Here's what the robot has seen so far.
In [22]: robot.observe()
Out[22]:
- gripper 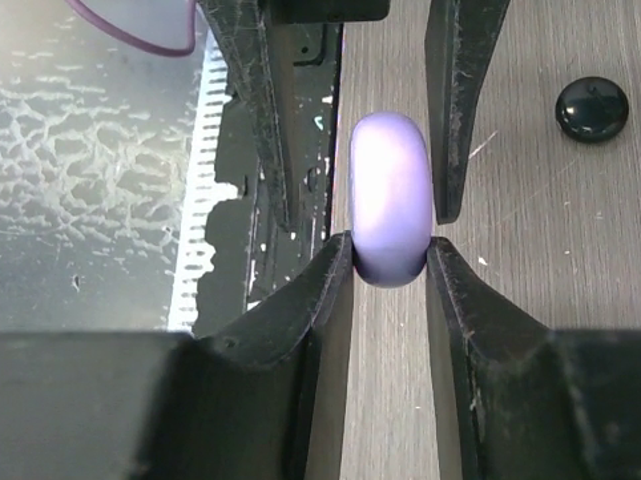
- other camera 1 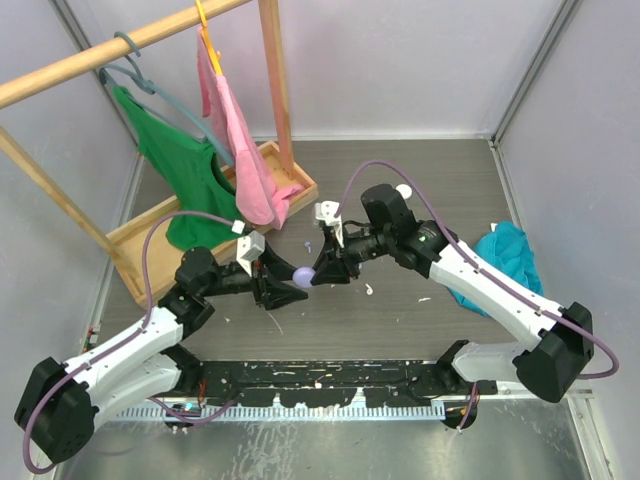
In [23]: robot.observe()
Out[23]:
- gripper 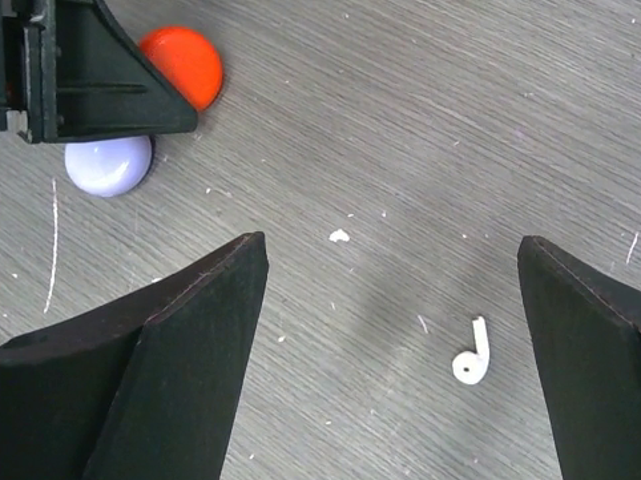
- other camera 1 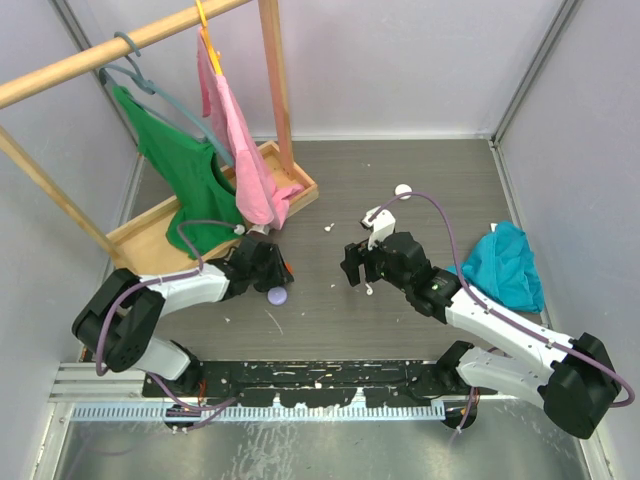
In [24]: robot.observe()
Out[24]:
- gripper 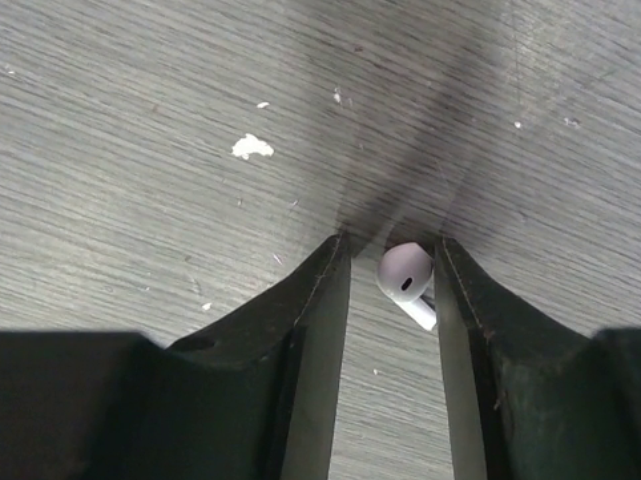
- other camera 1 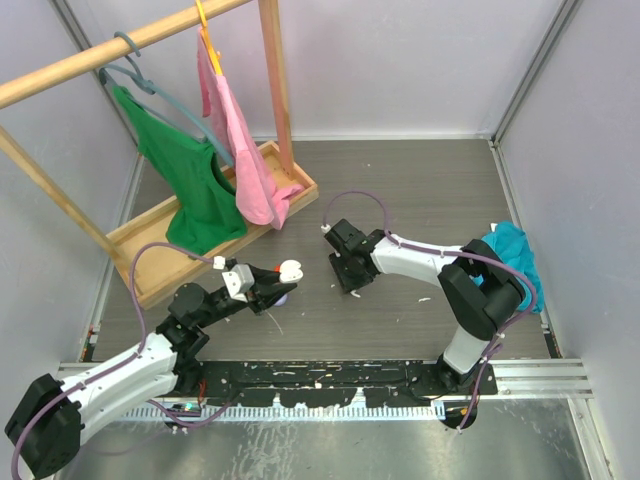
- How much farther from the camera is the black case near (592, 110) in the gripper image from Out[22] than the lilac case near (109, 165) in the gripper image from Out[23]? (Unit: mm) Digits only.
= 68
